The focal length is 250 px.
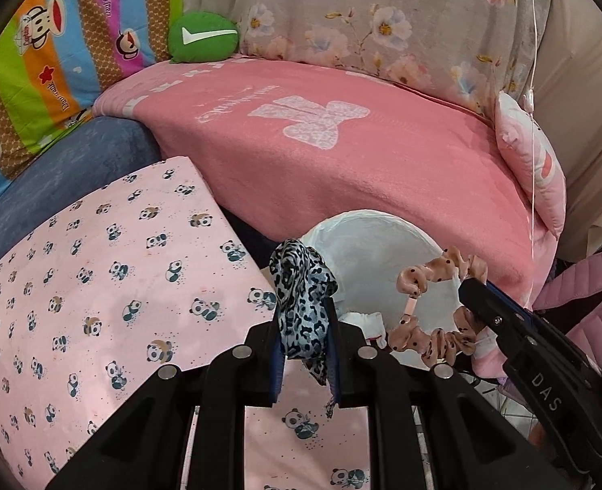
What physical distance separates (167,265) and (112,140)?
55.9 centimetres

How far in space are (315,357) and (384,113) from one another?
637 mm

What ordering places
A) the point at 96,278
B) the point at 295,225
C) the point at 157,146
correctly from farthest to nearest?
the point at 157,146
the point at 295,225
the point at 96,278

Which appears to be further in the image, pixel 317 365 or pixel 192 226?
pixel 192 226

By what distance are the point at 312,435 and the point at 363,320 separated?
0.263 metres

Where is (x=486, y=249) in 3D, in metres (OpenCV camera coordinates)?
(0.310, 0.009, 0.333)

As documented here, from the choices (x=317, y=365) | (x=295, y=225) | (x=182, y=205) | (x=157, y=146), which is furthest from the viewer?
(x=157, y=146)

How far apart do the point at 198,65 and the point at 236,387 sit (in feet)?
3.760

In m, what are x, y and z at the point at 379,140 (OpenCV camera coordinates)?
(0.160, -0.216, 0.463)

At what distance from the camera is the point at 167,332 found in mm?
244

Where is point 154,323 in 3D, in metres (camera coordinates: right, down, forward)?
(-0.174, 0.093, 0.247)

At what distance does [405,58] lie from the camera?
0.657 meters

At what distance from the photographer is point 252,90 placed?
588 millimetres

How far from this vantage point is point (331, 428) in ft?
0.651

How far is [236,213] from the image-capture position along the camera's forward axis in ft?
1.926

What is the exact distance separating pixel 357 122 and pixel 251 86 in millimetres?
351

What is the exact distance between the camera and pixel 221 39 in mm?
815

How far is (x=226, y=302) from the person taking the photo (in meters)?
0.276

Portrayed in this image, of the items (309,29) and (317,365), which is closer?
(317,365)

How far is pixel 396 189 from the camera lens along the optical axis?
375 millimetres

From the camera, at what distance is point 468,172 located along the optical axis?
17.18 inches

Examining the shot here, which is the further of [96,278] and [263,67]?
[263,67]
